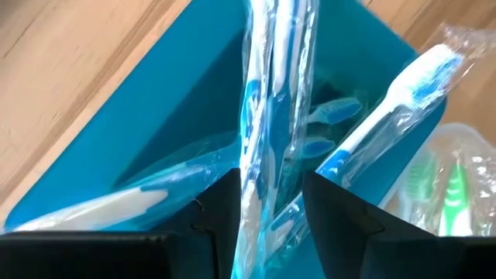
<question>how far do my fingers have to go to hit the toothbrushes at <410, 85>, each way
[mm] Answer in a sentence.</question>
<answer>It needs 65 millimeters right, 40 millimeters up and 23 millimeters forward.</answer>
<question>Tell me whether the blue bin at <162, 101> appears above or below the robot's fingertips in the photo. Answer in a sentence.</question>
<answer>In the photo, the blue bin at <162, 101> is above the robot's fingertips.</answer>
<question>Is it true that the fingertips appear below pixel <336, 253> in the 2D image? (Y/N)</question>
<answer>N.</answer>
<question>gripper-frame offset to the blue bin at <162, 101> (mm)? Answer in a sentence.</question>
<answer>The fingertips will meet the blue bin at <162, 101> after a gripper-frame move of 61 millimeters left, 28 millimeters up and 48 millimeters forward.</answer>
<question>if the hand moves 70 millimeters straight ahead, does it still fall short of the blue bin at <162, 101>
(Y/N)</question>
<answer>N</answer>
